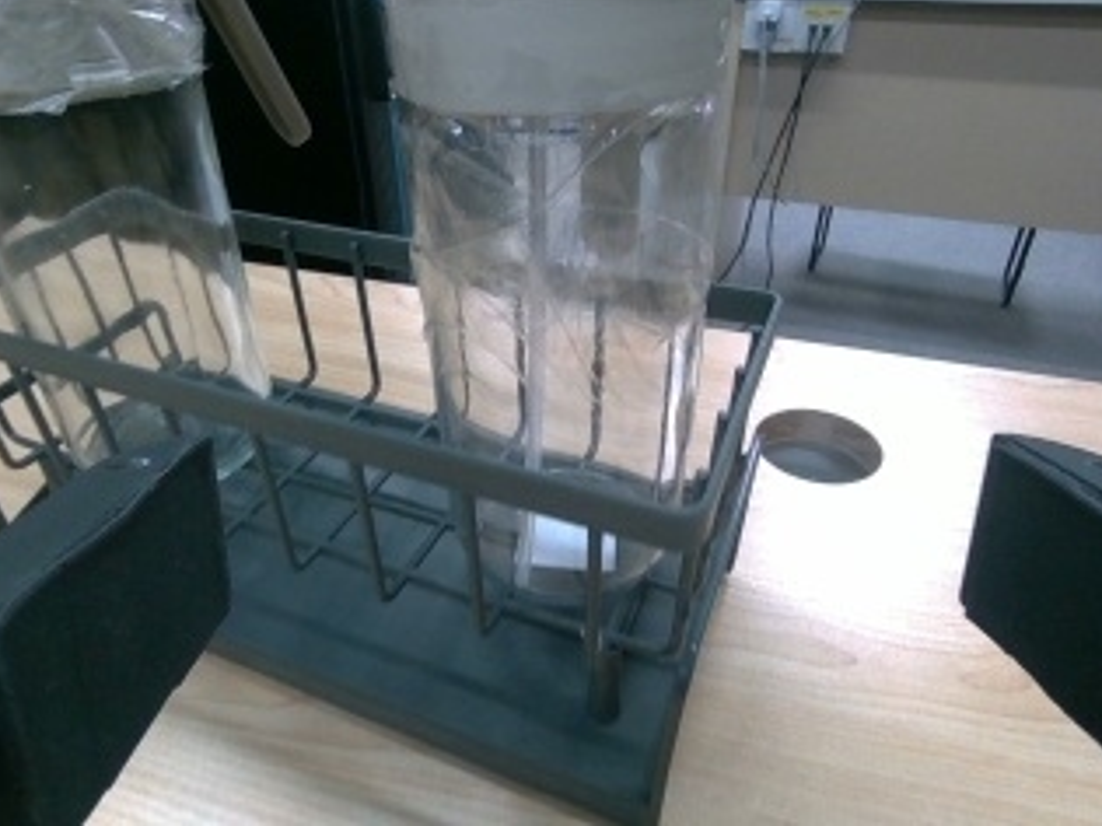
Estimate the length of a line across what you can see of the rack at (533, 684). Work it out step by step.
Real size ≈ 13.3 cm
Edges: (271, 672), (339, 229)
Apparent size = √((339 − 271)² + (672 − 229)²) = 448 px
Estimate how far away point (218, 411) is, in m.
0.162
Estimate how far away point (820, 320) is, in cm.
176.6
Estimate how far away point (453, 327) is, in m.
0.141
